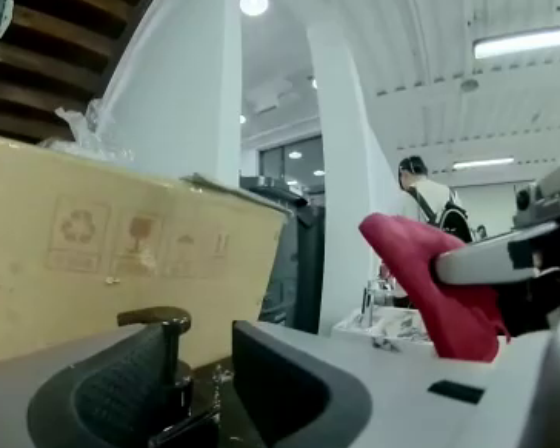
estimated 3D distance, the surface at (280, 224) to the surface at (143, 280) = 272 millimeters
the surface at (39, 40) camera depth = 650 millimeters
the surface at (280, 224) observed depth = 436 millimeters
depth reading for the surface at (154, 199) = 213 millimeters
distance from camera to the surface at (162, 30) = 1007 millimeters
